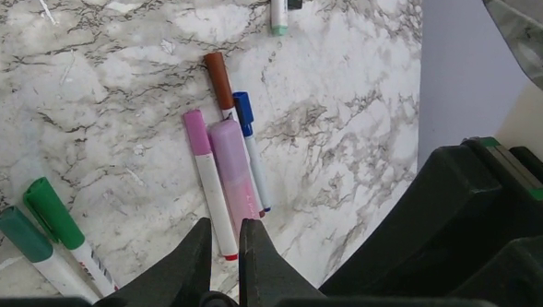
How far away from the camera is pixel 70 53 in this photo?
0.675 ft

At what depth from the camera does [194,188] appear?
284mm

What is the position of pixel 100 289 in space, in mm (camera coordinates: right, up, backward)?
(-100, -79, -222)

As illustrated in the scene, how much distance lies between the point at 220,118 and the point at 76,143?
0.112 metres

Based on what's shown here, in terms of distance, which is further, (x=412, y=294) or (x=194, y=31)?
(x=194, y=31)

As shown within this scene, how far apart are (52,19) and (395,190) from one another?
0.526 m

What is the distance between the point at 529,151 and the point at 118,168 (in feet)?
0.660

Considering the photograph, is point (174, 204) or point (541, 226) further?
point (174, 204)

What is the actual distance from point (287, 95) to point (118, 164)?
0.588ft

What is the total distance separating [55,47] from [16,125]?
0.045 meters

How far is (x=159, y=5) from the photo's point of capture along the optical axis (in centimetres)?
24.8

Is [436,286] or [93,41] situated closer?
[436,286]

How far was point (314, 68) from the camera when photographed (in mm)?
398

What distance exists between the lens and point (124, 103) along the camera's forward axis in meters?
0.234

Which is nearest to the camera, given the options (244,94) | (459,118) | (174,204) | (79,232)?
(79,232)

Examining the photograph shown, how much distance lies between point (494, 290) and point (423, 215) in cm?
3.0

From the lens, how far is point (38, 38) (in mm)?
192

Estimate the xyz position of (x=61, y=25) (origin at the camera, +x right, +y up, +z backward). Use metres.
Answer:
(-0.108, 0.066, -0.201)

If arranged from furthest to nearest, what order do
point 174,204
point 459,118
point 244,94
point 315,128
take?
point 459,118 → point 315,128 → point 244,94 → point 174,204

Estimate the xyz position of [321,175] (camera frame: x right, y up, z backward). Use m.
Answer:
(0.052, -0.024, -0.427)

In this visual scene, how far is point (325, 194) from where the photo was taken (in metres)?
0.441

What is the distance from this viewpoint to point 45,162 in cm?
19.9

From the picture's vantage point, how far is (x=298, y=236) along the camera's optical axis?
0.402 m
